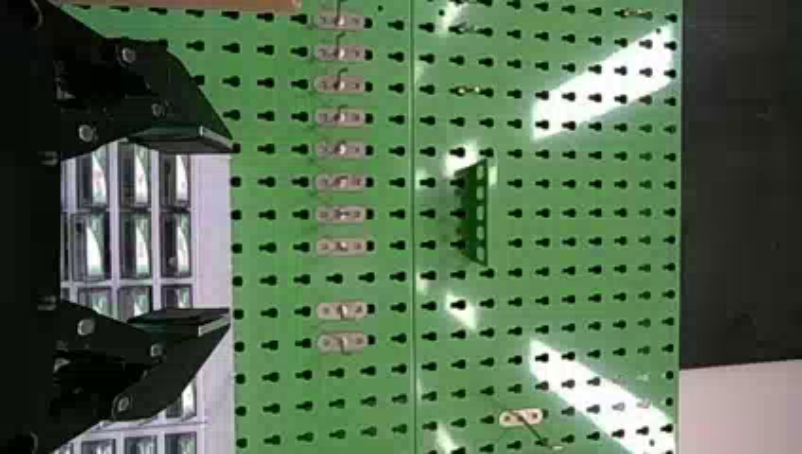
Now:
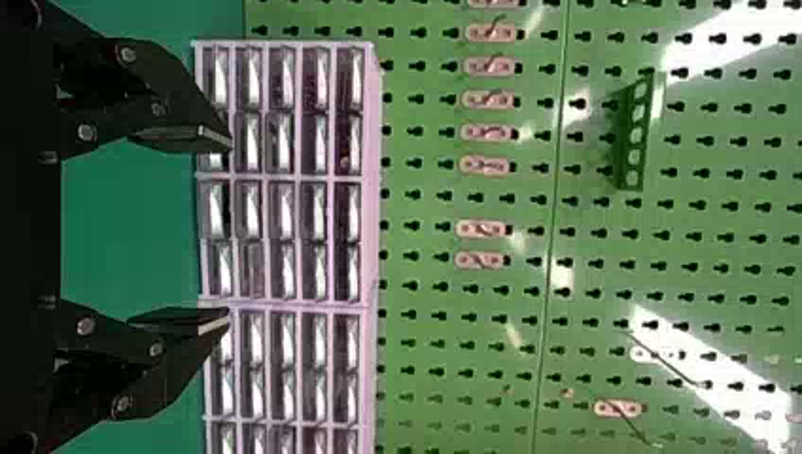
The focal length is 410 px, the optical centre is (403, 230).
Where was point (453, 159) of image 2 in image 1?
[308, 242]
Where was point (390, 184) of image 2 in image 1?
[242, 271]
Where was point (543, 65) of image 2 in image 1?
[393, 147]
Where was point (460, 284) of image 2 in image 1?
[324, 369]
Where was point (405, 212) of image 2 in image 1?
[261, 298]
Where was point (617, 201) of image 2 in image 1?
[472, 273]
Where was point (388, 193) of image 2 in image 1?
[241, 281]
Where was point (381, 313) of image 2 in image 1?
[239, 411]
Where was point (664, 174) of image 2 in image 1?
[512, 245]
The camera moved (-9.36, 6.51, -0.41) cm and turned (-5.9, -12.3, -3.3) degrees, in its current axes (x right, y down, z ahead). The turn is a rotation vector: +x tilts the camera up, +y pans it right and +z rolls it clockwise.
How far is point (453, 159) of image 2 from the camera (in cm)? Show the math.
Match in image 1: (308, 242)
Lens distortion: small
Without the rotation = (308, 242) rotated by (5.9, 12.3, 3.3) degrees = (398, 197)
Shift in x = 398 - 453 = -55 px
Pixels from centre = 398 - 403 = -5 px
Depth = (focal length · move right - pixels from centre · move ahead) / shift = (410 · (-9.36) - (-5) · (-0.41)) / (-55) = (-3837.6 - 2.05) / (-55) = -3839.65 / (-55) = 69.8 cm
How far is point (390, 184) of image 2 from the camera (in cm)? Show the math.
Match in image 1: (242, 271)
Lens distortion: small
Without the rotation = (242, 271) rotated by (5.9, 12.3, 3.3) degrees = (337, 221)
Shift in x = 337 - 390 = -53 px
Pixels from centre = 337 - 403 = -66 px
Depth = (focal length · move right - pixels from centre · move ahead) / shift = (410 · (-9.36) - (-66) · (-0.41)) / (-53) = (-3837.6 - 27.06) / (-53) = -3864.66 / (-53) = 72.9 cm
